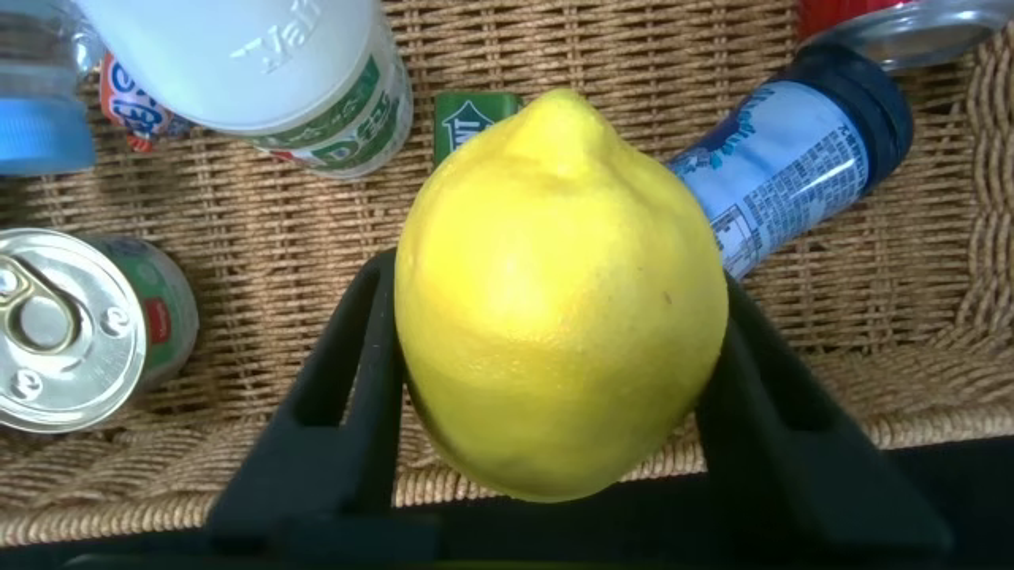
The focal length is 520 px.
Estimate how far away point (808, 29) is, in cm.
17.8
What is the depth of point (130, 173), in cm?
19.4
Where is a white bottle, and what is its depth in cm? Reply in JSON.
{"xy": [279, 70], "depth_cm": 9.4}
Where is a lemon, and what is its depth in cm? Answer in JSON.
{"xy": [561, 303], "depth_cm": 8.0}
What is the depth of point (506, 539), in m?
0.22
